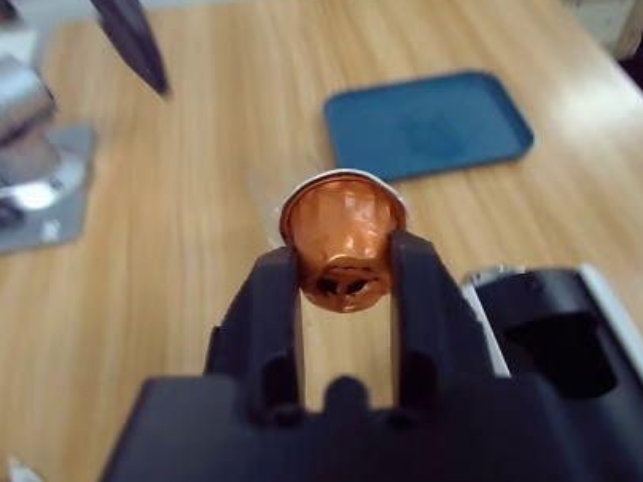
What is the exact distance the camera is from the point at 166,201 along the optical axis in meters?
0.555

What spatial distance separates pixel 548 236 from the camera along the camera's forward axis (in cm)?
48.3

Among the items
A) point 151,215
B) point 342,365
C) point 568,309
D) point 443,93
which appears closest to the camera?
point 568,309

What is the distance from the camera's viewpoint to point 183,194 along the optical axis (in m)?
0.558

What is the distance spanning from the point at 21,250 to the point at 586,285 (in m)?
0.546

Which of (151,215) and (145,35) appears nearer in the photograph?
(145,35)

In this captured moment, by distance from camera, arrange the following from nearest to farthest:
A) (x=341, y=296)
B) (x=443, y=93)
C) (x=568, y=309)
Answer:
(x=341, y=296), (x=568, y=309), (x=443, y=93)

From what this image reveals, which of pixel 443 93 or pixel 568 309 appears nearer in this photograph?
pixel 568 309

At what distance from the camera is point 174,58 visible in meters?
0.727

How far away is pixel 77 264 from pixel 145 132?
0.676ft

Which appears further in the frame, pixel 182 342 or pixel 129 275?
pixel 129 275

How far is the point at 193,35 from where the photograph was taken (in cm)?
75.8

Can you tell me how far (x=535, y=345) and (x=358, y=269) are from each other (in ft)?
0.392

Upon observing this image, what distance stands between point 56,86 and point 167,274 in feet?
1.301

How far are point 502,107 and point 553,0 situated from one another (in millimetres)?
291

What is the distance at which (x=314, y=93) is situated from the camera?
2.142ft

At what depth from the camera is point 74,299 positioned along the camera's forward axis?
48.3 centimetres

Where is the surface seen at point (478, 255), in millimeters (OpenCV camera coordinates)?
(160, 15, 477)

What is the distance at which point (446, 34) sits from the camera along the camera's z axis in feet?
2.346

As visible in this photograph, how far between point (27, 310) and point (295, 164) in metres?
0.321

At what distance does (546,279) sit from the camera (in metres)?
0.205

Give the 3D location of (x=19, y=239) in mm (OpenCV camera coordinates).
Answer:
(-328, -1, 530)

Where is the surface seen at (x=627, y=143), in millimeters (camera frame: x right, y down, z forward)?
(364, -116, 551)
